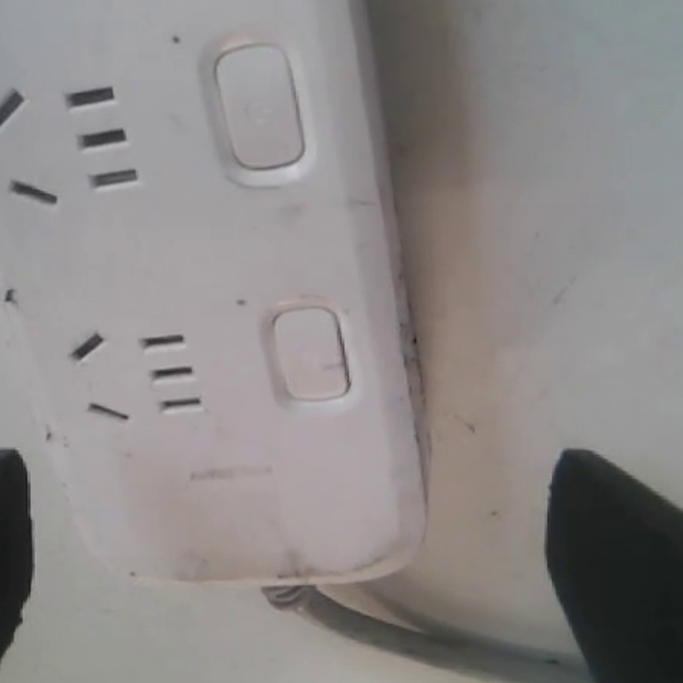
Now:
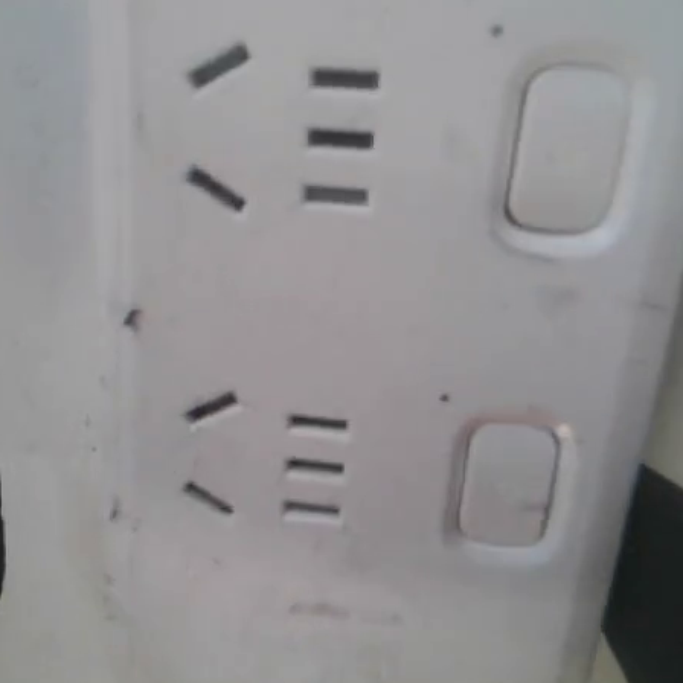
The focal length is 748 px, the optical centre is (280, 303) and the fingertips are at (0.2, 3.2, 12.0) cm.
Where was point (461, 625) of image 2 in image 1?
[310, 461]
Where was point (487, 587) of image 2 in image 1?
[319, 430]
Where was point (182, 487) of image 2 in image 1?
[87, 407]
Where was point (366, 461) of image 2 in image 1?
[207, 361]
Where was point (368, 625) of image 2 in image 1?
[248, 478]
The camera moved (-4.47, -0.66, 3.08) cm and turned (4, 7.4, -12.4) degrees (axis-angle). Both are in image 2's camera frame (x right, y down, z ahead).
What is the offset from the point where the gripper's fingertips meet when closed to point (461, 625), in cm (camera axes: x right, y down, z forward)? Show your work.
Match in image 1: (310, 461)
Lens distortion: small
Without the rotation = (310, 461) rotated by (-4, -7.4, 12.4) degrees = (172, 510)
Disparity in x = 172 - 461 = -289 px
Pixels from centre = 172 - 280 = -108 px
Depth = (focal length · move right - pixels from centre · move ahead) / disparity = (748 · (-4.47) - (-108) · 3.08) / (-289) = (-3343.56 - (-332.64)) / (-289) = -3010.92 / (-289) = 10.4 cm
Right of the camera = (x - centre x) · depth / focal length = (461 - 280) · 10.4 / 748 = 2.5 cm
Down from the camera = (y - centre y) · depth / focal length = (625 - 303) · 10.4 / 748 = 4.5 cm
Offset = (right, down, depth) - fingertips = (2.5, 4.5, 10.4) - (0.2, 3.2, 12.0) = (2.3, 1.3, -1.6) cm
Between the fingers? maybe
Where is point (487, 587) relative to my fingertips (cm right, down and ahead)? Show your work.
Match in image 1: (319, 430)
Lens distortion: small
Without the rotation = (319, 430) rotated by (-4, -7.4, 12.4) degrees = (188, 480)
Disparity in x = 188 - 487 = -299 px
Pixels from centre = 188 - 280 = -92 px
Depth = (focal length · move right - pixels from centre · move ahead) / disparity = (748 · (-4.47) - (-92) · 3.08) / (-299) = (-3343.56 - (-283.36)) / (-299) = -3060.2 / (-299) = 10.2 cm
Right of the camera = (x - centre x) · depth / focal length = (487 - 280) · 10.2 / 748 = 2.8 cm
Down from the camera = (y - centre y) · depth / focal length = (587 - 303) · 10.2 / 748 = 3.9 cm
Offset = (right, down, depth) - fingertips = (2.8, 3.9, 10.2) - (0.2, 3.2, 12.0) = (2.6, 0.7, -1.8) cm
Between the fingers? maybe
